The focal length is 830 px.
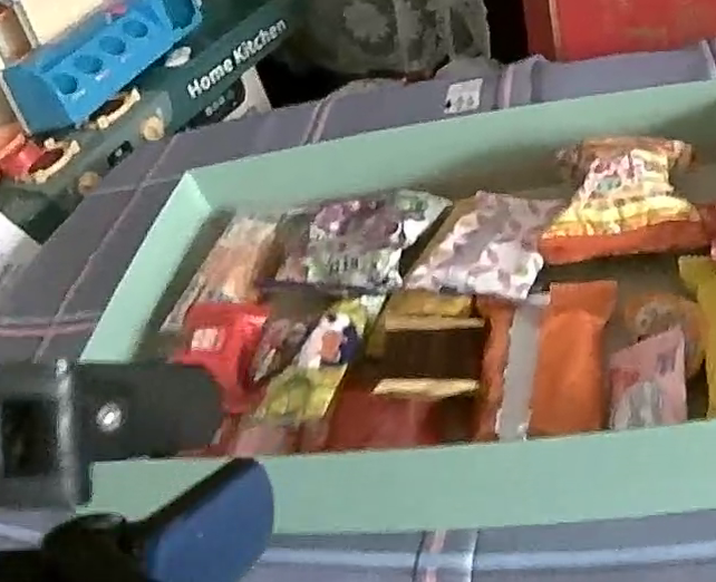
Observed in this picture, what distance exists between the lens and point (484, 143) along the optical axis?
486 millimetres

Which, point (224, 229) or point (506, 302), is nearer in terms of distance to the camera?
point (506, 302)

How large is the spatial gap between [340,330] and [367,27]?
2.816 ft

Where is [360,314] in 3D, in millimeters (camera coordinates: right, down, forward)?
(1, 12, 425)

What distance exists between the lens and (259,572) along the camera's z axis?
359 mm

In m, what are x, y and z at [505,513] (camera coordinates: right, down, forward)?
(0.058, 0.091, 0.327)

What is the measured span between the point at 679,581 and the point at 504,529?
0.077 meters

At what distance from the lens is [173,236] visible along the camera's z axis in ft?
1.731

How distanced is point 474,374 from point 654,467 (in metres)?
0.102

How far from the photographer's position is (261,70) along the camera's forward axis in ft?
4.314

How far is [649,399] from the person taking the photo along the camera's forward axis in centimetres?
32.8

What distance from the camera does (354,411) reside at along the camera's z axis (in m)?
0.371

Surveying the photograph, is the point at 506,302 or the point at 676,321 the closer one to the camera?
the point at 676,321

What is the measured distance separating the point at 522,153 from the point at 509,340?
0.153 m

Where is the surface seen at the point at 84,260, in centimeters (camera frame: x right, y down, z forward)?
(-22.0, -2.3, 63.6)

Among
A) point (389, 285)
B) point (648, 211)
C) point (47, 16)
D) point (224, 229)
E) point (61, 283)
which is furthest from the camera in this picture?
point (47, 16)

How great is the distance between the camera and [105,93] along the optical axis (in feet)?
3.227

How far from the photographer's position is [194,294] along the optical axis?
481mm

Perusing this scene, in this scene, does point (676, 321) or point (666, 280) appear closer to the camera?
point (676, 321)

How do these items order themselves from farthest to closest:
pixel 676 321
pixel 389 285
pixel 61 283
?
pixel 61 283 → pixel 389 285 → pixel 676 321

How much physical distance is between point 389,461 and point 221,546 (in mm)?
206

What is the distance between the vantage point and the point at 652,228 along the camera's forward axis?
0.385m

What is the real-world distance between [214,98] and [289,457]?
83.4 cm
